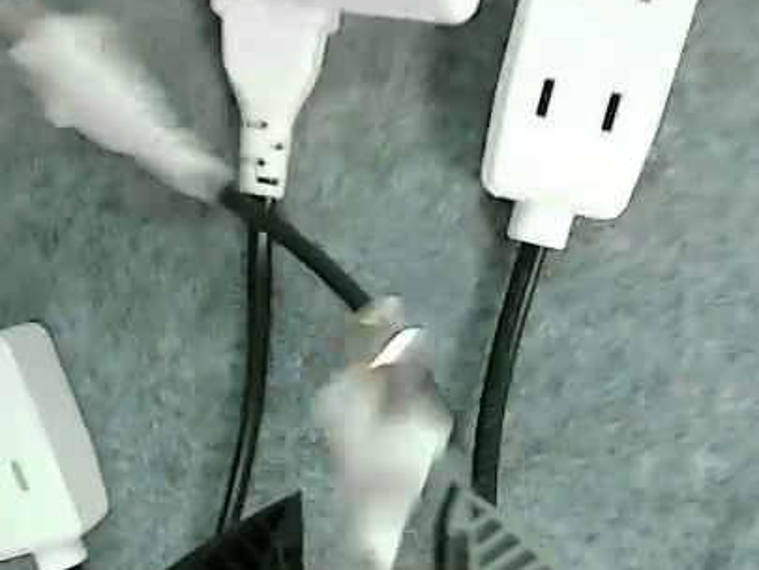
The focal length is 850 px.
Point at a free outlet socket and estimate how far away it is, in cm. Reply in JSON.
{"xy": [598, 68], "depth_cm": 15.3}
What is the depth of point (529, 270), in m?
0.17
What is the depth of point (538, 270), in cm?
17.2
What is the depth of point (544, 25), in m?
0.15
